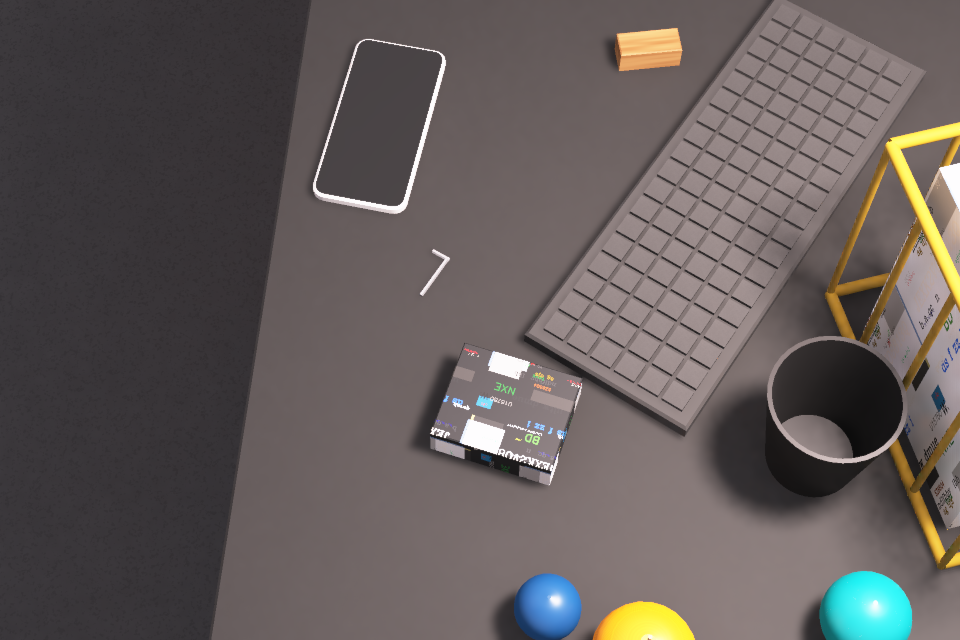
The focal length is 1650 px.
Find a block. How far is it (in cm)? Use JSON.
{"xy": [648, 49], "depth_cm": 124.3}
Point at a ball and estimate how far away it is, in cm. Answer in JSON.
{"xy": [865, 609], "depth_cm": 100.6}
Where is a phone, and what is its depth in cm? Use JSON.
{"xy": [379, 126], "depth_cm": 122.4}
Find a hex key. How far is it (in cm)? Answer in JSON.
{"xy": [437, 271], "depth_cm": 117.4}
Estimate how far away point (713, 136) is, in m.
1.215
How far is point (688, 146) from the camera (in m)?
1.207
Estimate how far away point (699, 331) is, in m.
1.137
